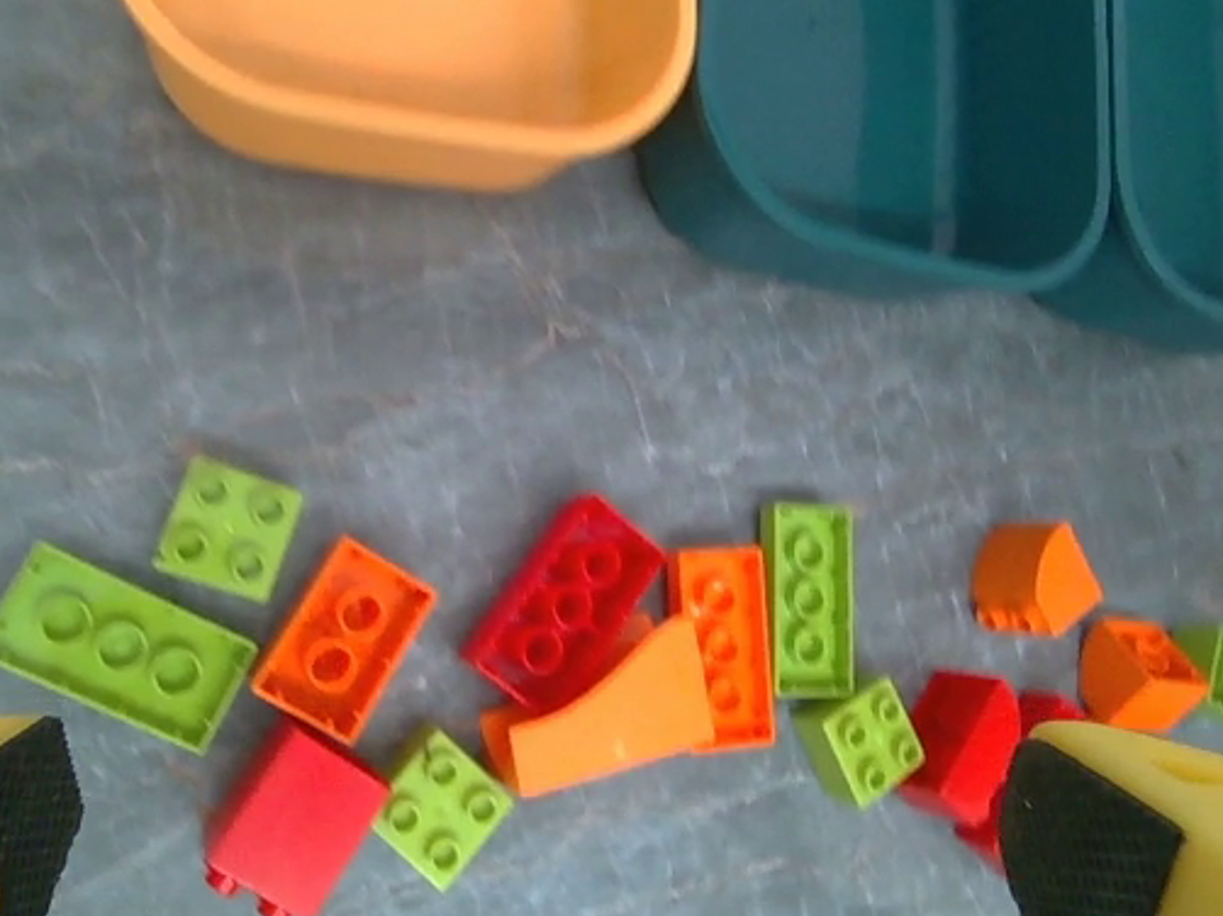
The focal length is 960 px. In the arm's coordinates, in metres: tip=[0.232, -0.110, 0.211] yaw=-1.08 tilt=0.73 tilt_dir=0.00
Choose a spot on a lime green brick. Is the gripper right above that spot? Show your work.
Lime green brick: pixel (232, 517)
Going straight down, the gripper lands at: (288, 646)
Offset right in the image ~ -0.017 m
Offset up in the image ~ 0.035 m
Image right, in the arm's axes = (cos(yaw), sin(yaw)) = (cos(-1.08), sin(-1.08)) = (0.471, -0.882)
Image up, in the arm's axes = (-sin(yaw), cos(yaw)) = (0.882, 0.471)
Move = offset right * image right + offset up * image up = -0.017 * (0.471, -0.882) + 0.035 * (0.882, 0.471) = (0.023, 0.031) m
New position = tip + move = (0.232, -0.110) + (0.023, 0.031) = (0.255, -0.079) m
Length of the move = sqrt(0.023**2 + 0.031**2) = 0.039 m
Lined up (within 0.02 m)? 0.039 >= 0.02, so no
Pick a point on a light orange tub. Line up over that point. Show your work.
Light orange tub: pixel (417, 3)
Going straight down, the gripper lands at: (288, 646)
Offset right in the image ~ 0.037 m
Offset up in the image ~ 0.209 m
Image right, in the arm's axes = (cos(yaw), sin(yaw)) = (cos(-1.08), sin(-1.08)) = (0.471, -0.882)
Image up, in the arm's axes = (-sin(yaw), cos(yaw)) = (0.882, 0.471)
Move = offset right * image right + offset up * image up = 0.037 * (0.471, -0.882) + 0.209 * (0.882, 0.471) = (0.202, 0.066) m
New position = tip + move = (0.232, -0.110) + (0.202, 0.066) = (0.434, -0.044) m
Length of the move = sqrt(0.202**2 + 0.066**2) = 0.213 m
Lined up already (within 0.02 m)? 0.213 >= 0.02, so no
